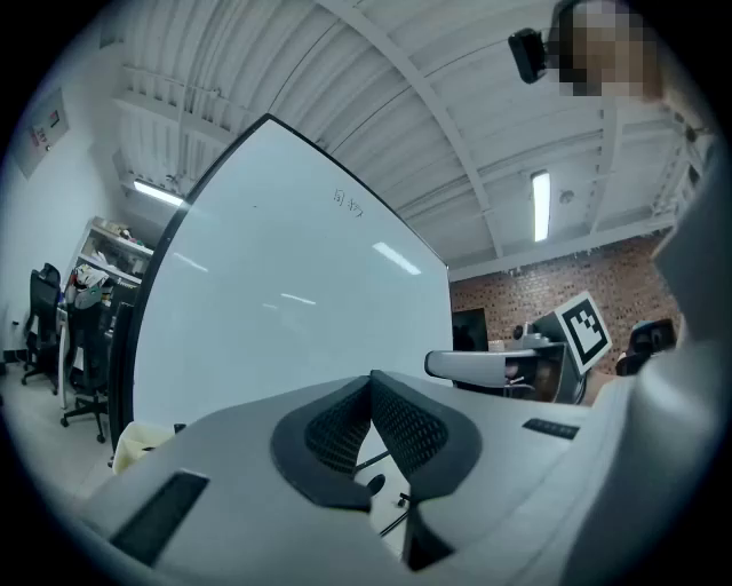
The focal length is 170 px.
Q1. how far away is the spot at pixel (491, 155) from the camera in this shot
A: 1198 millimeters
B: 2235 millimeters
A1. A

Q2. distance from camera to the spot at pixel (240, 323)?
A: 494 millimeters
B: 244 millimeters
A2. B

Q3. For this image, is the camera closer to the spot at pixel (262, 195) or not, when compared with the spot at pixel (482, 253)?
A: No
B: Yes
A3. B

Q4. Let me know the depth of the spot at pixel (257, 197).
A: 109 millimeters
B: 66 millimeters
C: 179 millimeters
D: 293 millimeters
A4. D

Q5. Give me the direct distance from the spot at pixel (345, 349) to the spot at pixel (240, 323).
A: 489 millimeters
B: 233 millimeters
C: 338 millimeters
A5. B

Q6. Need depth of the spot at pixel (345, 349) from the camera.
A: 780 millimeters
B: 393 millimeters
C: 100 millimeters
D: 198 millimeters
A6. B

